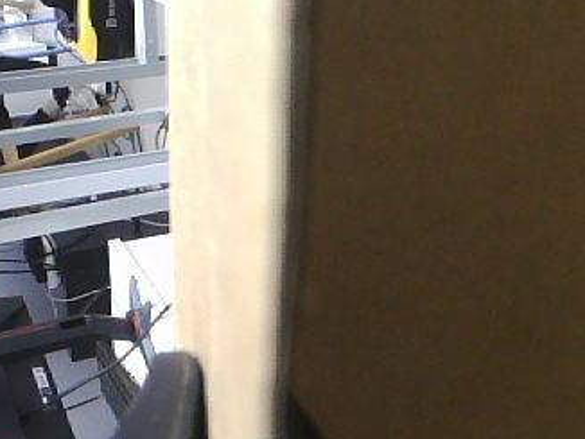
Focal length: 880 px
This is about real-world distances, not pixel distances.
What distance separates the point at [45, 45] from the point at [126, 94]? It's about 16 in.
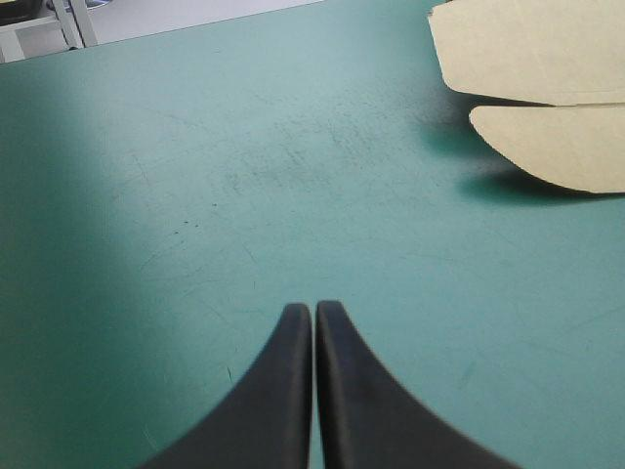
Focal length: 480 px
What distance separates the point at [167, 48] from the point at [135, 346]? It's about 18 in.
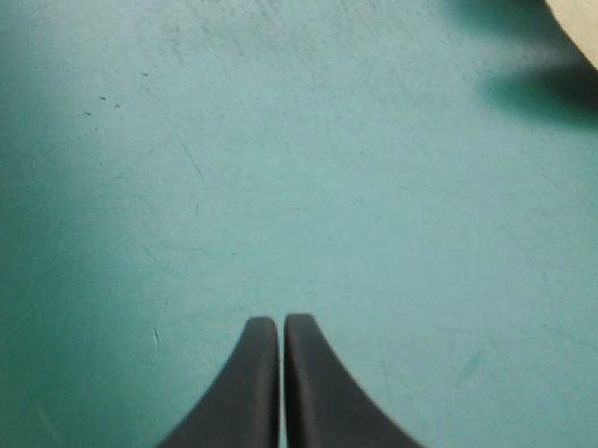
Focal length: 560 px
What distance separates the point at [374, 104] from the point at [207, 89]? It's about 4 in.
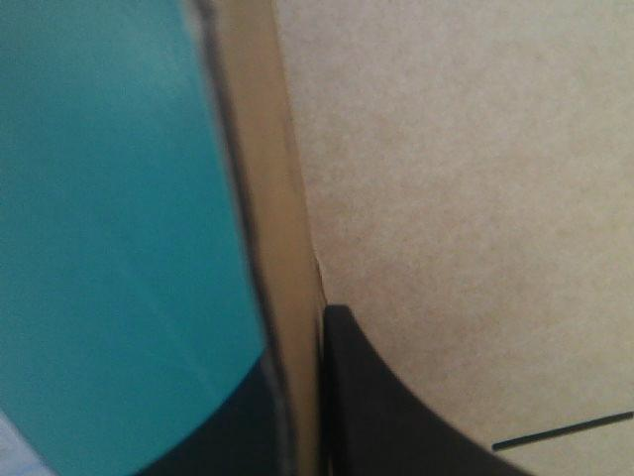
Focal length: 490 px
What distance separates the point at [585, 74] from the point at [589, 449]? It's about 7 in.
